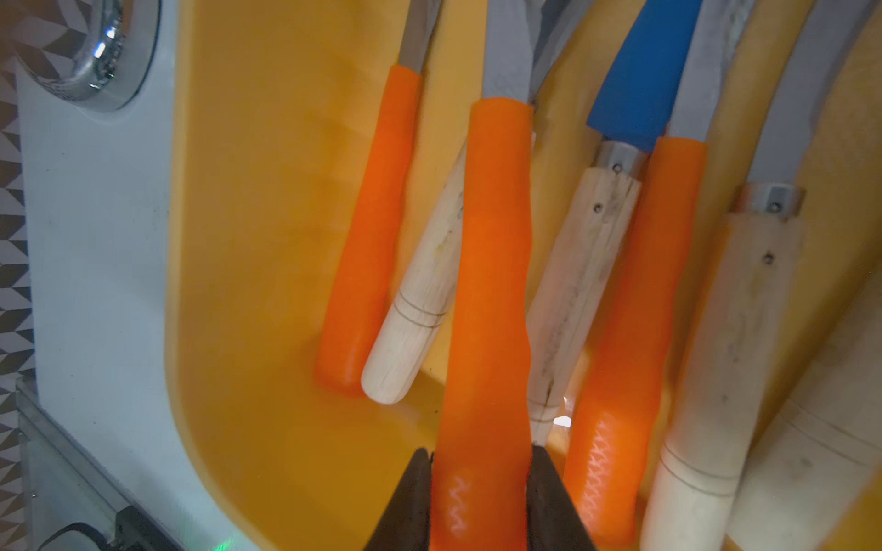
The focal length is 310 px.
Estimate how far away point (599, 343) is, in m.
0.123
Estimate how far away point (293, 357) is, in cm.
15.9
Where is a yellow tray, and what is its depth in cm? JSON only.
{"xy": [277, 134], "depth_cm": 11.9}
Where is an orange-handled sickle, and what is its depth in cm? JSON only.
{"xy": [356, 305], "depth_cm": 15.1}
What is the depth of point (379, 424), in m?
0.161
